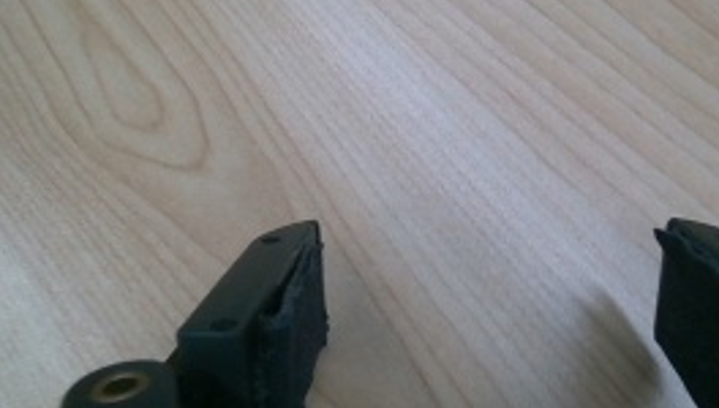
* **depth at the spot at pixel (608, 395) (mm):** 101
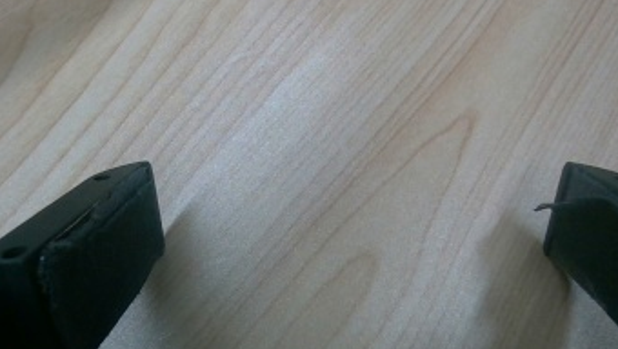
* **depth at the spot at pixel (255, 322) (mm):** 89
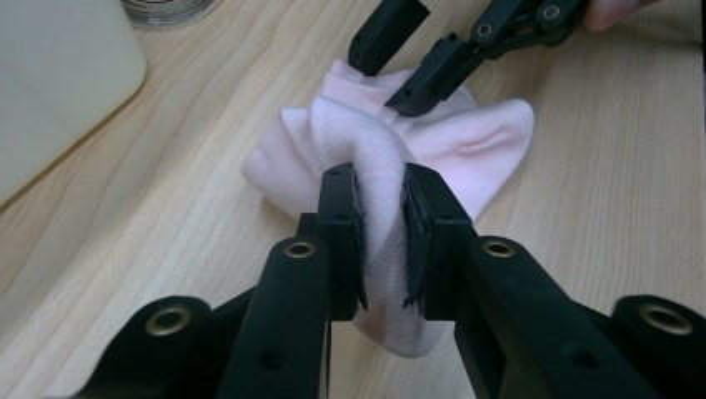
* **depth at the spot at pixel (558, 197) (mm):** 162
